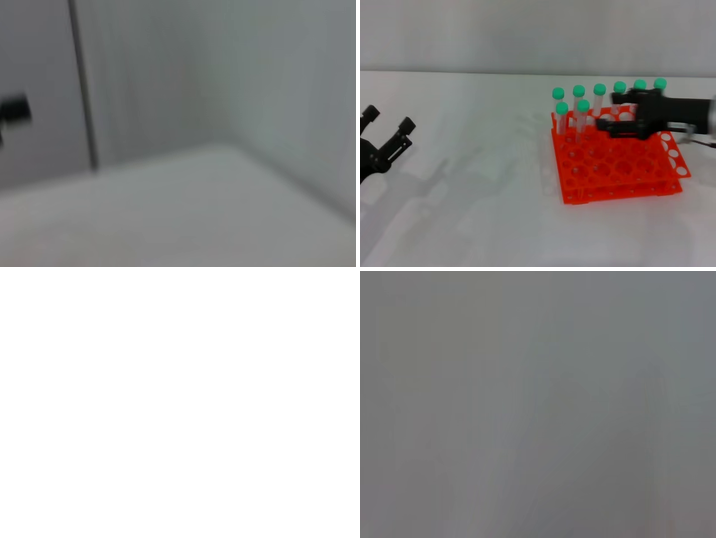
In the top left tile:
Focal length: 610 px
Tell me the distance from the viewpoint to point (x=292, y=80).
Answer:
66.1 cm
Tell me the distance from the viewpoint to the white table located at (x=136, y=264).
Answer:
58.3 cm
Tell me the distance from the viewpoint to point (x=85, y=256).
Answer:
60.4 cm
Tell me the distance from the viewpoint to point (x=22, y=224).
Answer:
67.4 cm
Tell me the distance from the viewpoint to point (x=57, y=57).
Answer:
126.4 cm
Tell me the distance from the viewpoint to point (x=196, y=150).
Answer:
83.9 cm
